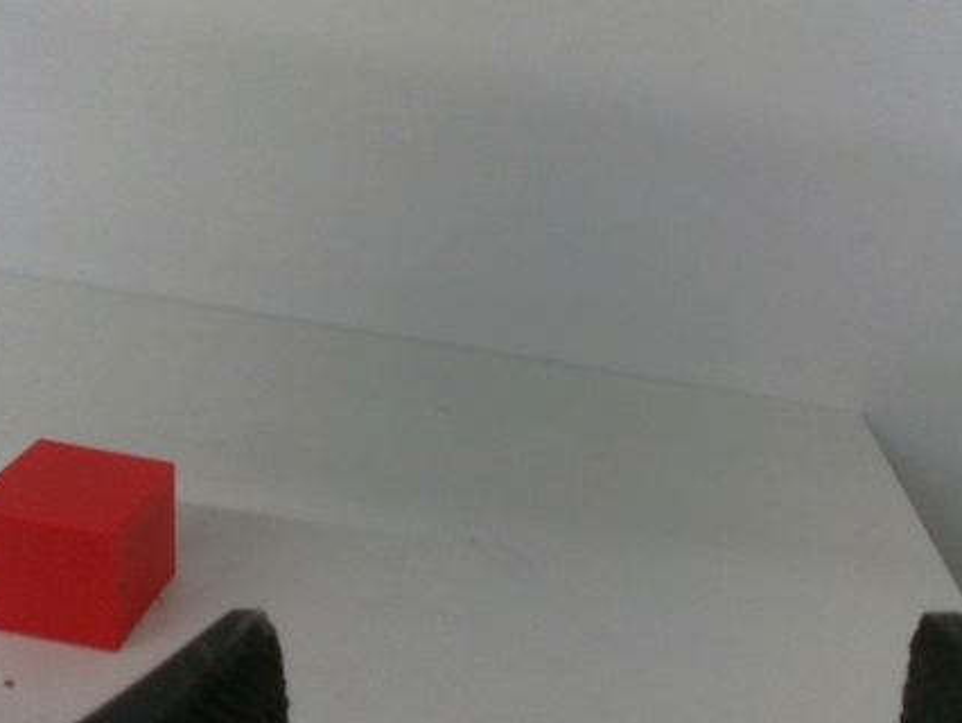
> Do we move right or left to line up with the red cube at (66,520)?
left
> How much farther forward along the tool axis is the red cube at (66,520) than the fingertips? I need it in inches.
8 in
